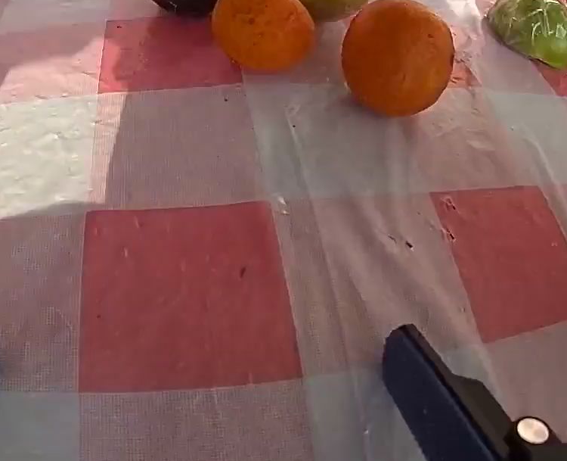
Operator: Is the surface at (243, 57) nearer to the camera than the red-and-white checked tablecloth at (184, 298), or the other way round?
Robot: red-and-white checked tablecloth at (184, 298)
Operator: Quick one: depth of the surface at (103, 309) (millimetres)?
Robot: 117
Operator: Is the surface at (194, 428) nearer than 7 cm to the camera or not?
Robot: no
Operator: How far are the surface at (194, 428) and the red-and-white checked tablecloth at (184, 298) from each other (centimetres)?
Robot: 3.6
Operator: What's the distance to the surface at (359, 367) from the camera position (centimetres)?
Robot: 12.0
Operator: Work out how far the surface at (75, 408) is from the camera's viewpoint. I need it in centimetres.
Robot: 10.1
